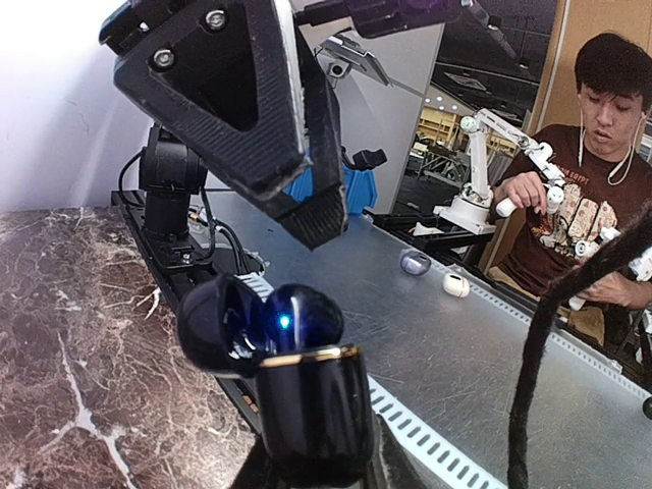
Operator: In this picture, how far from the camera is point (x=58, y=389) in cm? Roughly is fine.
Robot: Looks like 19 centimetres.
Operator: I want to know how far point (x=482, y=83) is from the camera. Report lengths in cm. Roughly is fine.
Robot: Approximately 442 centimetres.
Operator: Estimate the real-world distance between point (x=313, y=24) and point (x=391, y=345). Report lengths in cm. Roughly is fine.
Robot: It comes to 32 centimetres.
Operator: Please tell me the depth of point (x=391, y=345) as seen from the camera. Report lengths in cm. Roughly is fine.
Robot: Close to 36 centimetres.
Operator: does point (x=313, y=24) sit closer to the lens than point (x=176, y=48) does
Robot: no
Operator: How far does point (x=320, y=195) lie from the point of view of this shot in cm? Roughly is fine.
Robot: Somewhere near 11 centimetres.
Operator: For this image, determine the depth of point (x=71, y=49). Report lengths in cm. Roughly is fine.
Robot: Roughly 41 centimetres from the viewpoint.
